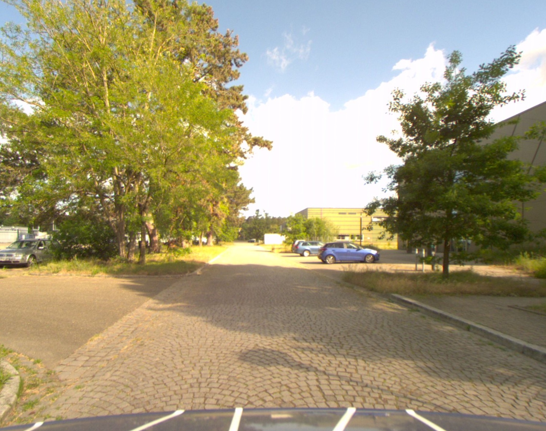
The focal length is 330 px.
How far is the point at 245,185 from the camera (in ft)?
153

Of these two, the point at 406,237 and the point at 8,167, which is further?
the point at 8,167

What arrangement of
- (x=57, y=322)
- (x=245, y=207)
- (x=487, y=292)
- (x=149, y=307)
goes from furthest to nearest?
(x=245, y=207) > (x=487, y=292) > (x=149, y=307) > (x=57, y=322)

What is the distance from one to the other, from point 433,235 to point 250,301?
20.7ft

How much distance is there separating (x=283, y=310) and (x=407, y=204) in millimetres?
5937

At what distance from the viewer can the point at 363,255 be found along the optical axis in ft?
73.6

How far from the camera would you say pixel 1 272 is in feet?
45.7

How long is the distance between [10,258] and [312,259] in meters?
21.0

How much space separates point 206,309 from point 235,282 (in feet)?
16.2

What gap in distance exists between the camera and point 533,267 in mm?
15477

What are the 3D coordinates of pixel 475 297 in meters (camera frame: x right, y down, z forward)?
(5.16, 2.13, 9.04)

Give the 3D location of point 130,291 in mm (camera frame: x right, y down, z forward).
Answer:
(-4565, 2412, 10035)

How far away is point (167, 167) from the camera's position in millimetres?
12731

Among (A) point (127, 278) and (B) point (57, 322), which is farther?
(A) point (127, 278)

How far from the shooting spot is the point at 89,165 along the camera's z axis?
12248 millimetres

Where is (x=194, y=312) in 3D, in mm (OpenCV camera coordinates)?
(-1822, 2208, 7304)

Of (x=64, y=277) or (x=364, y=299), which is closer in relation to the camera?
(x=364, y=299)

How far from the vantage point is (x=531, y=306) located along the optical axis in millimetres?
8391

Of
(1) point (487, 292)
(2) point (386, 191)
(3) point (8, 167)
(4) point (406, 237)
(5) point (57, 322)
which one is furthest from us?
(3) point (8, 167)

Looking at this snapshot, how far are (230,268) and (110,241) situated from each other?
6.41 metres

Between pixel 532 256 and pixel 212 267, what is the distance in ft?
56.6

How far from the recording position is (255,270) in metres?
17.5

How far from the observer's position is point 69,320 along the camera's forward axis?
6.28 m
